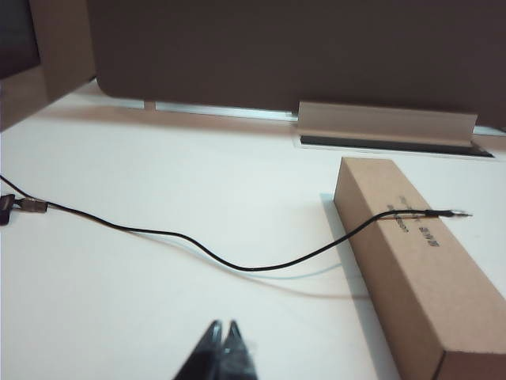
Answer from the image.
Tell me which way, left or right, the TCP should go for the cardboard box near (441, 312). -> Right
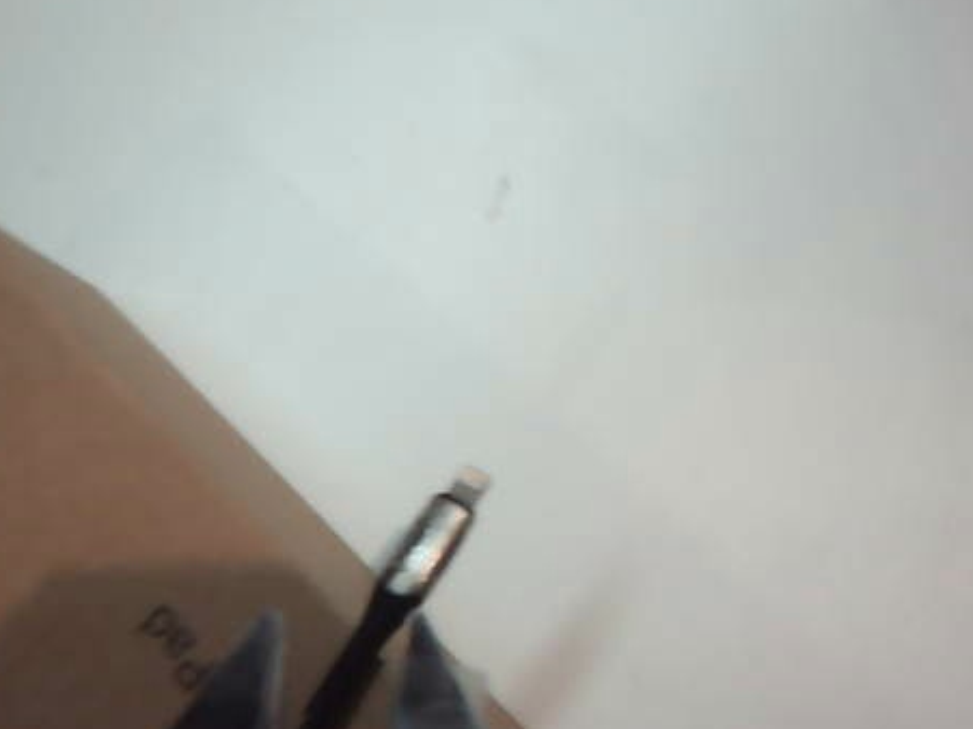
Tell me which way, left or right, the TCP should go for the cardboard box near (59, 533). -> Left
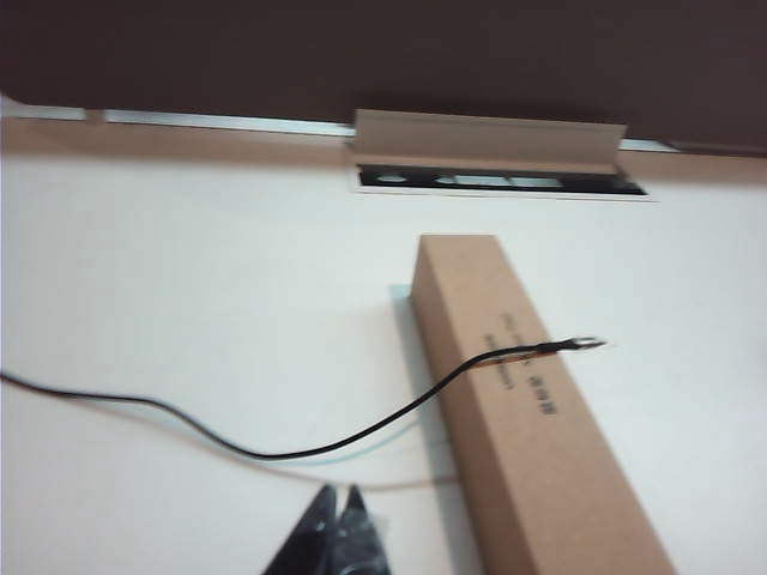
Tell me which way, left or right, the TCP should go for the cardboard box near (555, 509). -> Right
